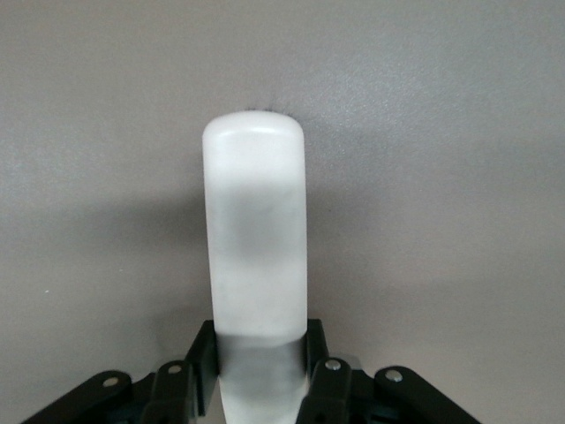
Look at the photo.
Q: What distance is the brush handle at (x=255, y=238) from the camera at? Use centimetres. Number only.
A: 13.3
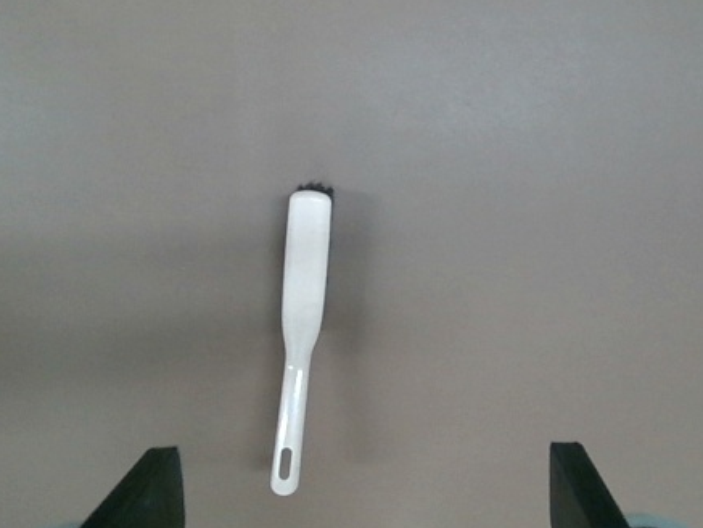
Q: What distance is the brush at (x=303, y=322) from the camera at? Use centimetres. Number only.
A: 59.5
